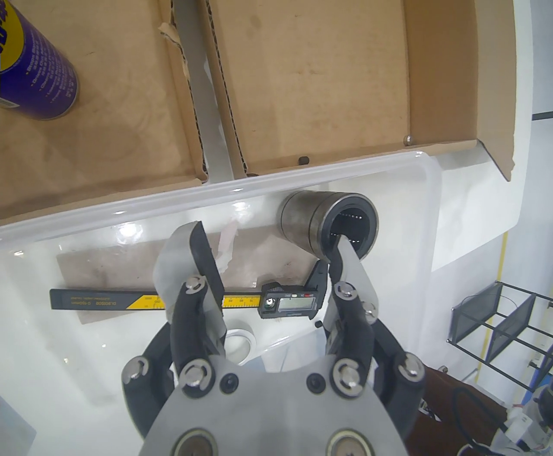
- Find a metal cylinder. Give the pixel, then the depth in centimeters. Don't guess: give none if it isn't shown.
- [307, 220], 14.4 cm
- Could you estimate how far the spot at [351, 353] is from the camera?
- Depth: 6.7 cm.
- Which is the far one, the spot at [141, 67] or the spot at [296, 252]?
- The spot at [296, 252] is the more distant one.
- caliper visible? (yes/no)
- yes
